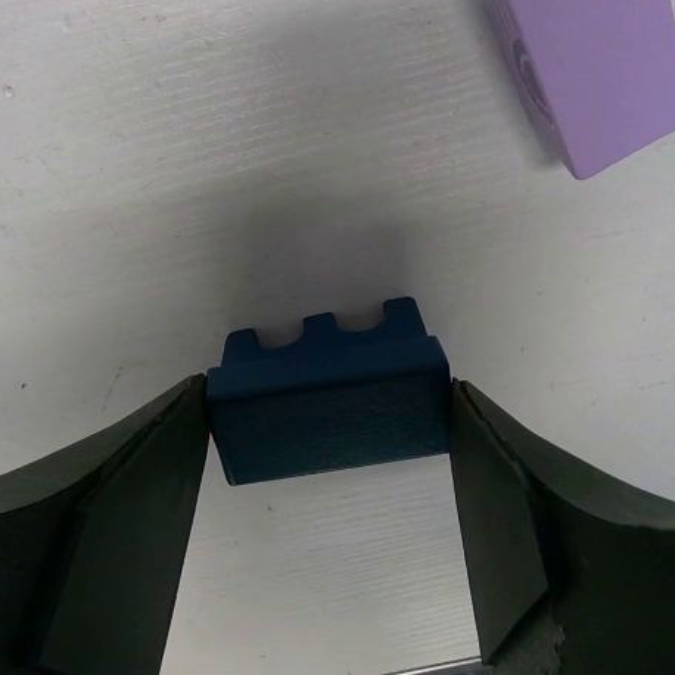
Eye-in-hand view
[INFO] end effector tip to the notched blue block at (330,401) distance (mm): 4
[INFO] fingertips → the purple block at (588,40) (mm): 100
